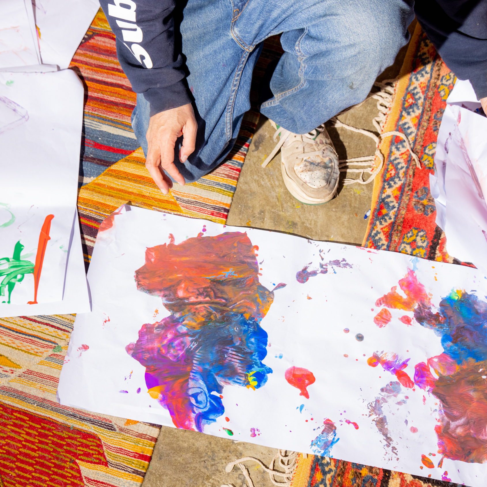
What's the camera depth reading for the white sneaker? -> It's roughly 112.2 cm from the lens.
